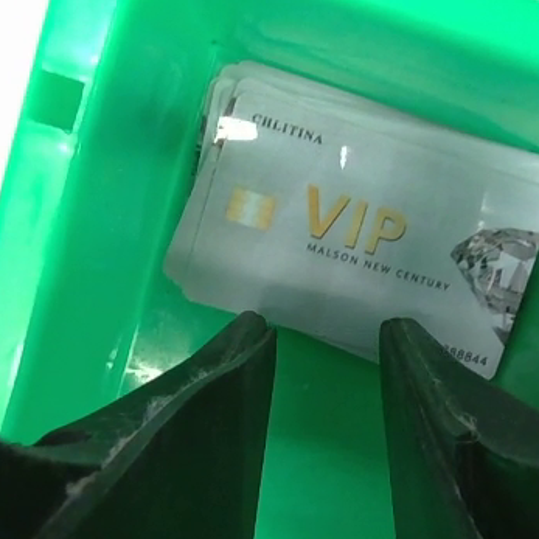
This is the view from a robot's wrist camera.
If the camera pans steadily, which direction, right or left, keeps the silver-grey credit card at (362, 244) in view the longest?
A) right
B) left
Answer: A
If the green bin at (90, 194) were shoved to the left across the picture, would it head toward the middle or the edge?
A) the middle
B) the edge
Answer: B
